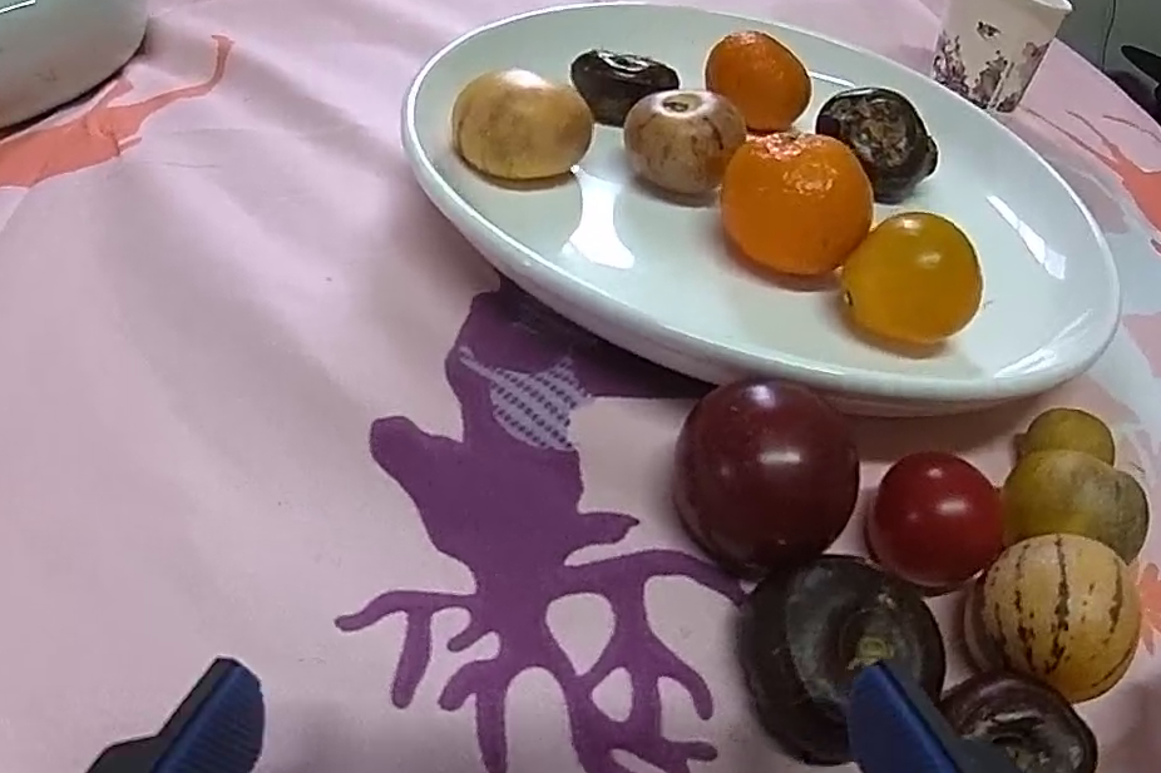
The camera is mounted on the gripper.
[INFO] the dark fruit seen at 765,471 width across: 1.5 in
[INFO] the white plate seen at 640,267 depth: 8.8 in
